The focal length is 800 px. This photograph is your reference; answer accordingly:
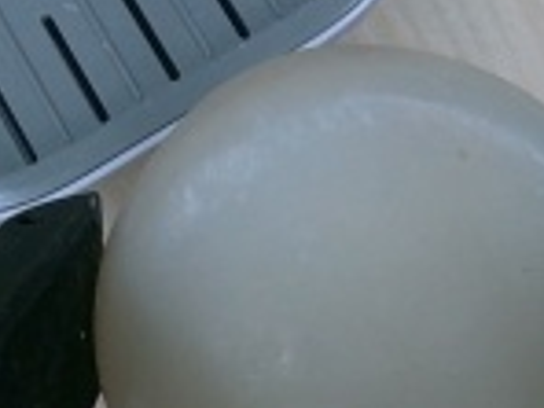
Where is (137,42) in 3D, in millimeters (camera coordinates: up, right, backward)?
(33, -27, -166)

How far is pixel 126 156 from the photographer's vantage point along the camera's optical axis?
0.150 m

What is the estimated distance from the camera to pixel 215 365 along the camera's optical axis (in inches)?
3.06

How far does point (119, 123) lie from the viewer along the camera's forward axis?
0.493ft

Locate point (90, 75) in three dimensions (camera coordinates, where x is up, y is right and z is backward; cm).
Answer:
(2.7, -3.7, -16.6)

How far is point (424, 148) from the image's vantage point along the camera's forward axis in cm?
7.5

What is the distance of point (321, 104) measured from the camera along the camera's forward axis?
7.6 centimetres

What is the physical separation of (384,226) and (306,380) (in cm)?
1.7

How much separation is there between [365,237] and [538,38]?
159 millimetres

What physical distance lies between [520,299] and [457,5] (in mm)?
148

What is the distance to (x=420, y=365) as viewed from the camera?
7.6 cm

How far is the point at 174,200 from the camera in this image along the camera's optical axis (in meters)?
0.078

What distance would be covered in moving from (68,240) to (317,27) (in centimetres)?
8.4

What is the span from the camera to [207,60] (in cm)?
16.5

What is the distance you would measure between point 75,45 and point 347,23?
5.6 centimetres

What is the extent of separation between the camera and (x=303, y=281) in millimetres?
76

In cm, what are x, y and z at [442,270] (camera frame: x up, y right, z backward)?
(-0.6, 1.6, -7.5)
